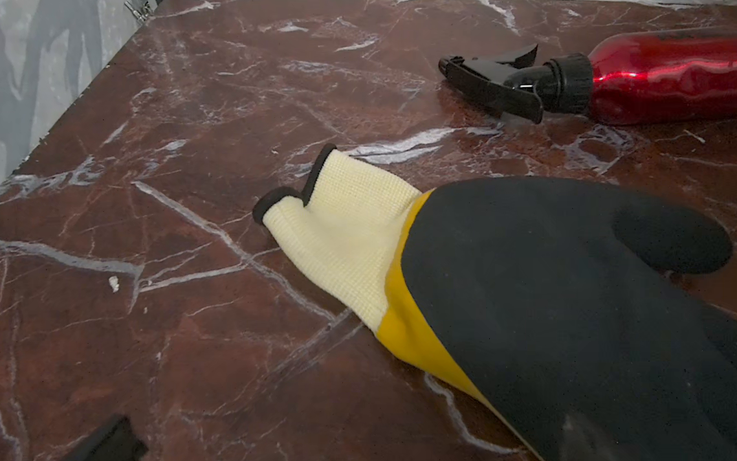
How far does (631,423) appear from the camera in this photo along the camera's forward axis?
0.139 meters

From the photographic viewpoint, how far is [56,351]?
0.603 ft

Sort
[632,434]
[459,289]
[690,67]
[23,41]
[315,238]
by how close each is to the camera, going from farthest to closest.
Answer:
[23,41]
[690,67]
[315,238]
[459,289]
[632,434]

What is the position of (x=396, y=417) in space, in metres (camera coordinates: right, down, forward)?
(0.010, 0.065, 0.171)

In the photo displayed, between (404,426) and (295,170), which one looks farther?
(295,170)

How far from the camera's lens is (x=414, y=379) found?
7.04 inches

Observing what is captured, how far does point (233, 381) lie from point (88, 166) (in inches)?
6.31

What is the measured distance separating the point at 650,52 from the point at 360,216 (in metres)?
0.180

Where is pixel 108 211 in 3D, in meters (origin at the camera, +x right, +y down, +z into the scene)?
(-0.141, -0.010, 0.228)

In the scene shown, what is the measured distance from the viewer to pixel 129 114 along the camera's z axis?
275mm

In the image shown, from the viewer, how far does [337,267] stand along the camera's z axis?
0.642 ft

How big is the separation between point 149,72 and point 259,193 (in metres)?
0.150

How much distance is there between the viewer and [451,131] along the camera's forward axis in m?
0.263

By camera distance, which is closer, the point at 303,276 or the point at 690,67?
the point at 303,276

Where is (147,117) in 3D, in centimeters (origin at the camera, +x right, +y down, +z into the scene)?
(-14.5, -6.9, 27.2)

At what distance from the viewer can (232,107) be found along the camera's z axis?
0.914ft

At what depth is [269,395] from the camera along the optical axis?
175 mm

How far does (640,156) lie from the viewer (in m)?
0.250

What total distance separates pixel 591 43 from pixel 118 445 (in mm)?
356

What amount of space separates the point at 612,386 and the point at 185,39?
0.342 meters

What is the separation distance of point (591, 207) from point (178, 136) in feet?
0.752

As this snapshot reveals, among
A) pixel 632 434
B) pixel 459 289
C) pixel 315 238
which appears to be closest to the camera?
pixel 632 434

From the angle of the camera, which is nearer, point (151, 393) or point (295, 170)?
point (151, 393)
